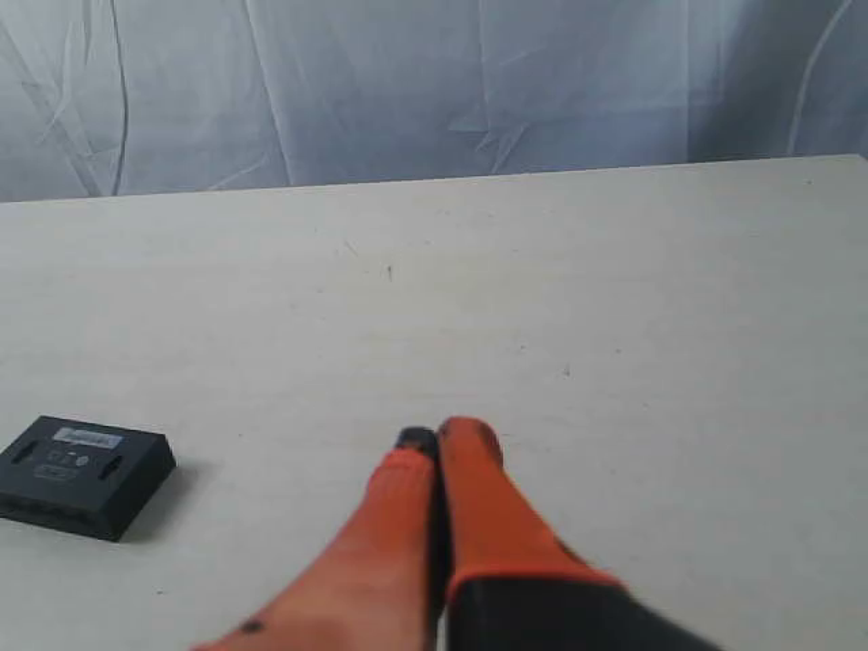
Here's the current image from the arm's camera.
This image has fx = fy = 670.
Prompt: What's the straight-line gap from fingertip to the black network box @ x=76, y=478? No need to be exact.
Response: Approx. 11 inches

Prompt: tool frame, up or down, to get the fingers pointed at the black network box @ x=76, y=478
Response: Down

